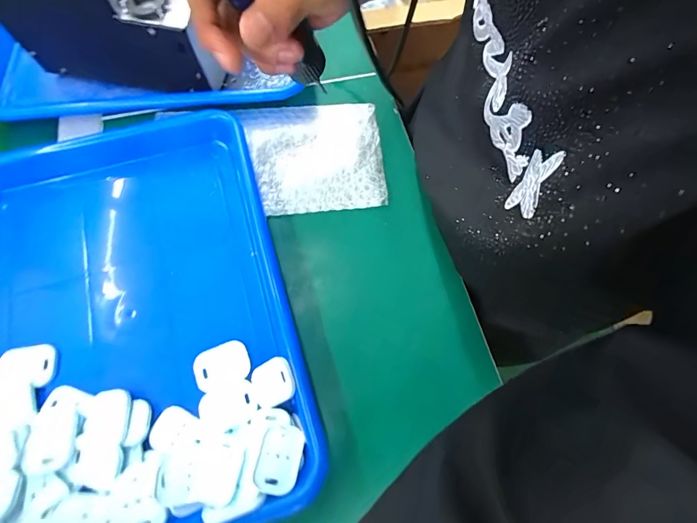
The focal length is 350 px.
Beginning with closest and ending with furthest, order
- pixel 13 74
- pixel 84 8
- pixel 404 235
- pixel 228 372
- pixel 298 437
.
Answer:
1. pixel 298 437
2. pixel 228 372
3. pixel 404 235
4. pixel 13 74
5. pixel 84 8

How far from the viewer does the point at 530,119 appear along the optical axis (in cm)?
16.3

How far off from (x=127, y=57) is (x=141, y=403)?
46.0cm

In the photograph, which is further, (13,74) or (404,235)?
(13,74)

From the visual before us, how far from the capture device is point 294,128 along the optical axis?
34.3 centimetres

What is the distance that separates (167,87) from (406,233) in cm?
47.1

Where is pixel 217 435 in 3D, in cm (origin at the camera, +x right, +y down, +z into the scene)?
(-9.1, 12.2, 24.6)

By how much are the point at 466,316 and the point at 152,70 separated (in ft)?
1.803

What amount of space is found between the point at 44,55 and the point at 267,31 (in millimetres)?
324

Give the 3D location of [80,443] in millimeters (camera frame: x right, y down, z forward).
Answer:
(-180, 122, 236)

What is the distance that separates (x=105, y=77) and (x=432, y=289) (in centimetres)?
48.6

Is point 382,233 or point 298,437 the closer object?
point 298,437

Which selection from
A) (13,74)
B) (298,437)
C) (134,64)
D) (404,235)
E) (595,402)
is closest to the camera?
(595,402)

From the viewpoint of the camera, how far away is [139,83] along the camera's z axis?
50.0cm

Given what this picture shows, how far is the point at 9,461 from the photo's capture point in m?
0.230

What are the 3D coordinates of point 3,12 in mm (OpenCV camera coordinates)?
(-310, -224, 316)

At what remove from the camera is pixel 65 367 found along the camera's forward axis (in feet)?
0.877

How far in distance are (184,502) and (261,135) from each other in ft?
0.973

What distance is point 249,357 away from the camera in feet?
0.885

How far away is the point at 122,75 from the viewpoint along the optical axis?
47.3cm

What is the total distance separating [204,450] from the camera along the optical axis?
0.244m

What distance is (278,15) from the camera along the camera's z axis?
195mm
